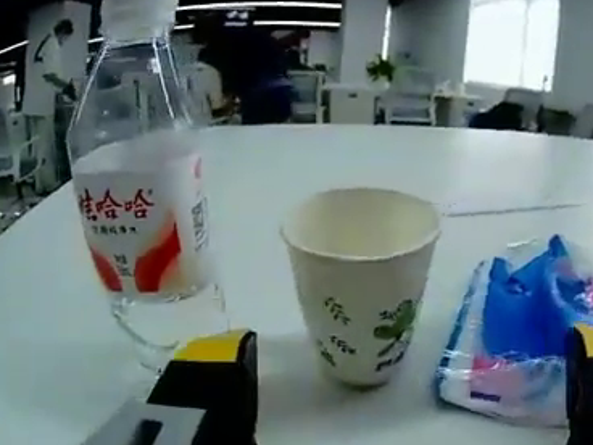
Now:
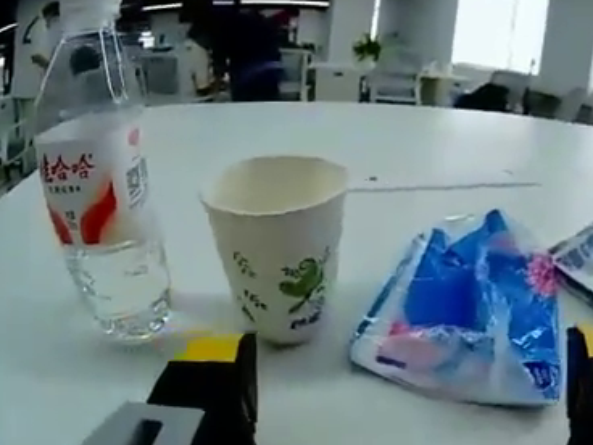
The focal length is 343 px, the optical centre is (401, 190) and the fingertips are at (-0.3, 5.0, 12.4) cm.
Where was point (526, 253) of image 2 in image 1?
[583, 277]
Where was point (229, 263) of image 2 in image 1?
[313, 306]
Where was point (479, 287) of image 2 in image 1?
[562, 315]
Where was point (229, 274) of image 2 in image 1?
[308, 316]
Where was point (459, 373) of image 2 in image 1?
[549, 400]
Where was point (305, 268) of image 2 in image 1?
[402, 310]
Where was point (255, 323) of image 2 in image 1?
[336, 368]
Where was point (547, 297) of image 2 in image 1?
out of view
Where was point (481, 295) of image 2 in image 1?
[564, 323]
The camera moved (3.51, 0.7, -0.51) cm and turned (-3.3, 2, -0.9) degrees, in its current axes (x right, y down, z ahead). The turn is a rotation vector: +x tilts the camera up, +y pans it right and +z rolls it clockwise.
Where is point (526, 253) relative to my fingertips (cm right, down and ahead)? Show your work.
Match in image 1: (583, 277)
Lens distortion: too large to triangulate
Depth by eye ~ 23.3 cm
Right of the camera ~ 9.0 cm
Down from the camera ~ 4.6 cm
From the fingertips = (right, down, depth) - fingertips = (9.0, 4.6, 23.3) - (-0.3, 5.0, 12.4) = (9.3, -0.4, 10.9) cm
Would the fingertips close on that exact spot? no
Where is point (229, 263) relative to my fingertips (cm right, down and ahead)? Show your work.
Match in image 1: (313, 306)
Lens distortion: too large to triangulate
Depth by eye ~ 13.1 cm
Right of the camera ~ -7.4 cm
Down from the camera ~ 3.1 cm
From the fingertips = (right, down, depth) - fingertips = (-7.4, 3.1, 13.1) - (-0.3, 5.0, 12.4) = (-7.1, -1.9, 0.7) cm
Would the fingertips close on that exact spot? no
